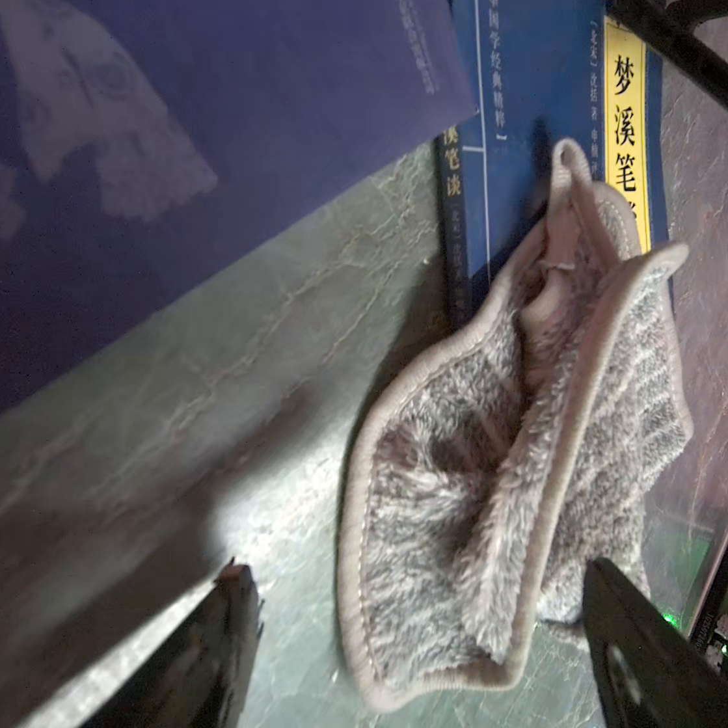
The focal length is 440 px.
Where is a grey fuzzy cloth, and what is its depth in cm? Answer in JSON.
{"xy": [519, 439], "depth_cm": 13.0}
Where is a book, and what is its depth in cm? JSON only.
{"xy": [77, 119], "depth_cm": 7.4}
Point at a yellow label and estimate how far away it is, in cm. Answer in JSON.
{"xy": [623, 46], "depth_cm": 18.0}
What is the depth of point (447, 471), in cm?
13.1
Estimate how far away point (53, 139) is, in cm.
7.2
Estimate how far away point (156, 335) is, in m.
0.092
